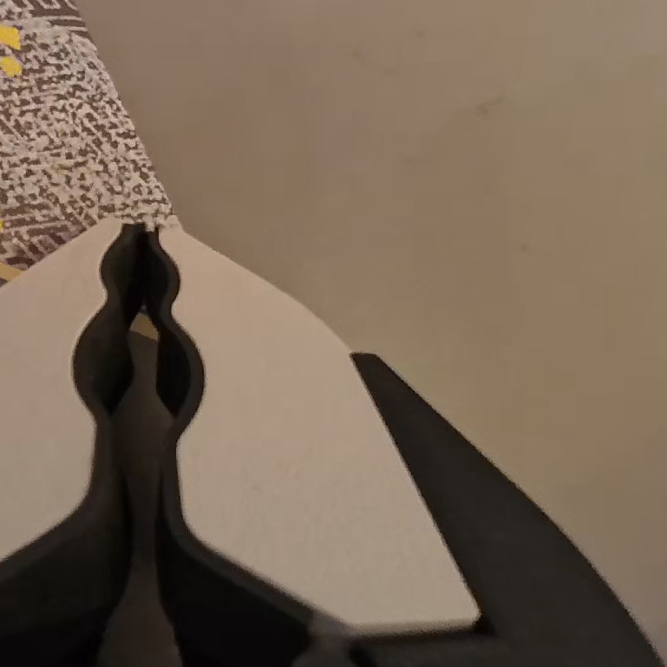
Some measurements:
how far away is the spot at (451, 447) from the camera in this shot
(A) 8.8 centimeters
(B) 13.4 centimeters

A

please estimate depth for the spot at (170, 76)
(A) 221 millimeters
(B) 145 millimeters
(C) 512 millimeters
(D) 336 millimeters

B

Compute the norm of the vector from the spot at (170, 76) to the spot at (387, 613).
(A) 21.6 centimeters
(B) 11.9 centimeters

B

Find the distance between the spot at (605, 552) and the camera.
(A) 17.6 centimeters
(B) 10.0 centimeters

A

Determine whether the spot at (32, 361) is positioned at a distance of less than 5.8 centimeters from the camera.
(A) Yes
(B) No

B

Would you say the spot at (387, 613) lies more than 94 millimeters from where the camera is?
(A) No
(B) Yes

A

